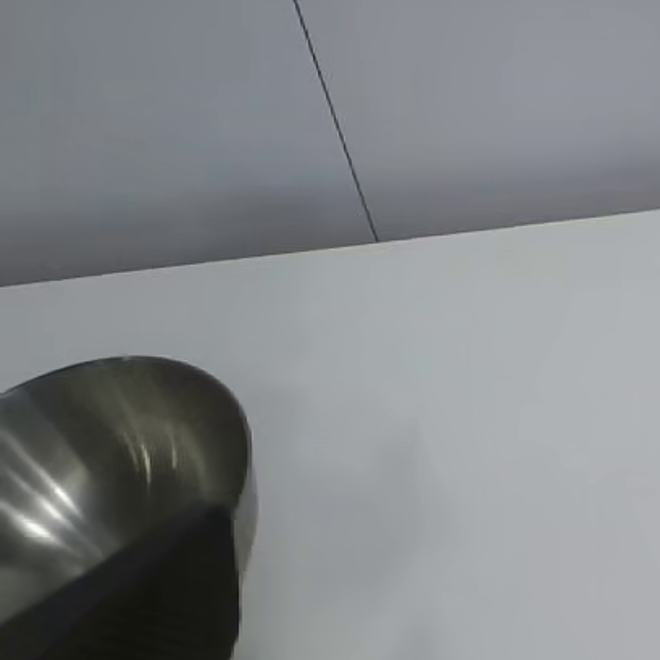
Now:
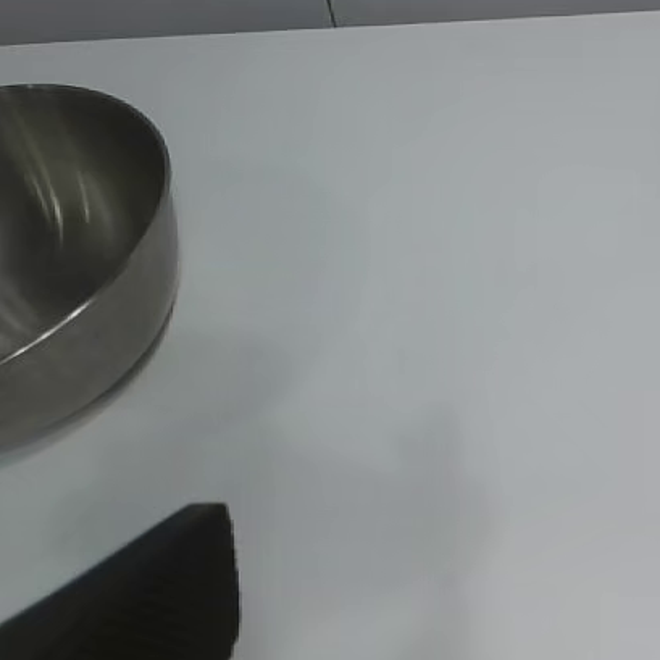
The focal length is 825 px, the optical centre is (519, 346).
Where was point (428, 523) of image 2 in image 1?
out of view
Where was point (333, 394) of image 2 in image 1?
[390, 568]
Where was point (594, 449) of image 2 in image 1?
[641, 624]
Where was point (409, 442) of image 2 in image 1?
[461, 619]
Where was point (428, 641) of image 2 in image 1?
out of view
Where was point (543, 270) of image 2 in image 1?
[586, 435]
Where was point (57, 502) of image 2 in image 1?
out of view
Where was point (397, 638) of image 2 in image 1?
out of view
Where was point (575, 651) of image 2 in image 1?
out of view
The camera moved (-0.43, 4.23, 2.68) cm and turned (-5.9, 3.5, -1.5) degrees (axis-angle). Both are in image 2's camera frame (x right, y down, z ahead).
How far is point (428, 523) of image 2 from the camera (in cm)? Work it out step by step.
Same point in image 1: out of view, so can't triangulate
Depth by eye ~ 34.3 cm
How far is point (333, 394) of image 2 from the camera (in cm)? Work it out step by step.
Same point in image 1: (390, 568)
Lens distortion: small
Without the rotation = (390, 568) rotated by (5.9, -3.5, 1.5) degrees = (337, 477)
Shift in y = 477 - 394 = 83 px
Pixels from centre = 477 - 346 = 131 px
Depth = (focal length * move down - pixels from centre * move ahead) / shift = (825 * 4.23 - 131 * 2.68) / 83 = (3489.75 - 351.08) / 83 = 3138.67 / 83 = 37.8 cm
